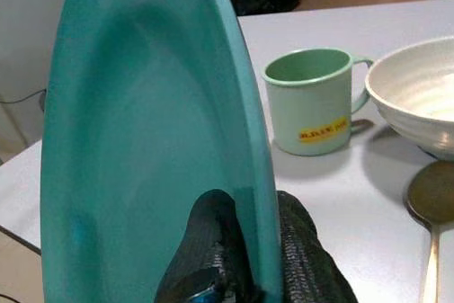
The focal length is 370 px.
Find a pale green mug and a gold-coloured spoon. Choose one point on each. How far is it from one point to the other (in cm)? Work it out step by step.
Pale green mug: pixel (314, 98), depth: about 34.2 cm
Gold-coloured spoon: pixel (434, 226), depth: about 27.3 cm
Difference across the image: about 13.2 cm
Depth difference = 34.2 - 27.3 = 6.9 cm
Straight-line distance = sqrt(difference across the image^2 + depth difference^2) = sqrt(13.2^2 + 6.9^2) = 14.9 cm
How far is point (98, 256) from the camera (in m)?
0.200
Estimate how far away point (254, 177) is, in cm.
6.4
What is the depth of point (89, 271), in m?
0.201
